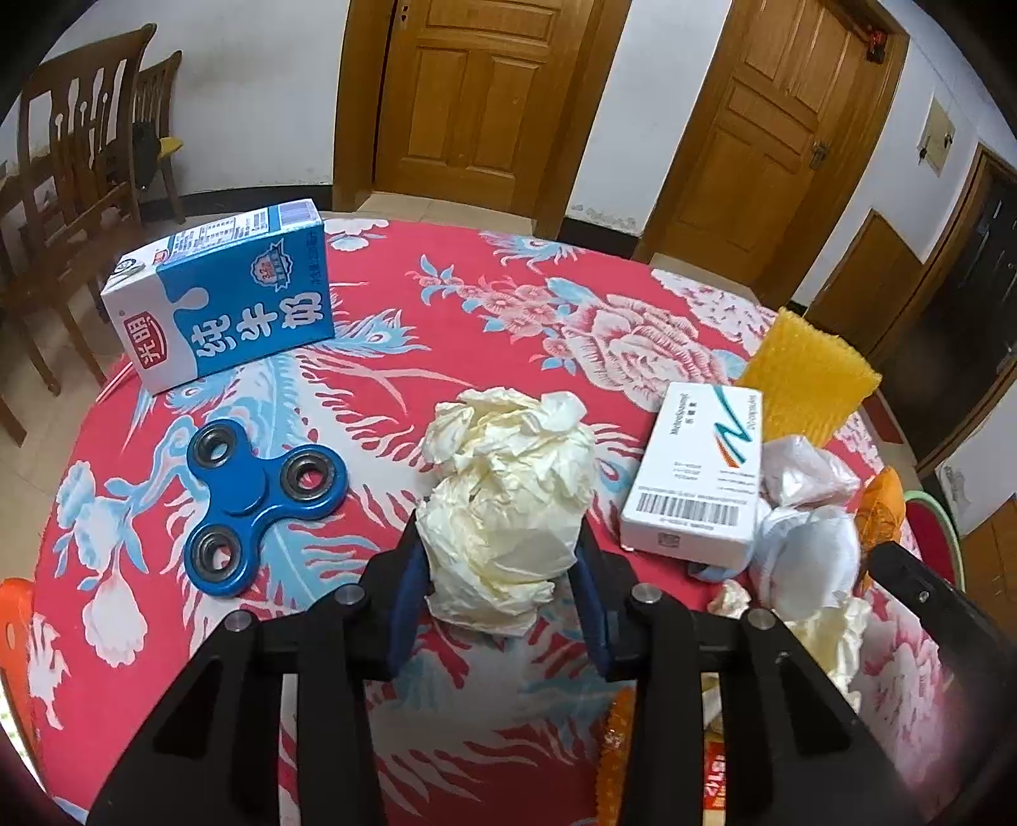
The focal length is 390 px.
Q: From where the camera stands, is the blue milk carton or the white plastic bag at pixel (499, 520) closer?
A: The white plastic bag.
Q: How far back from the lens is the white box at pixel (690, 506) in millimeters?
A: 125 millimeters.
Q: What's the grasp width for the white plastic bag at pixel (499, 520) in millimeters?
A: 41 millimeters.
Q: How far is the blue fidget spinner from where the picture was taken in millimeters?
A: 115 millimeters.
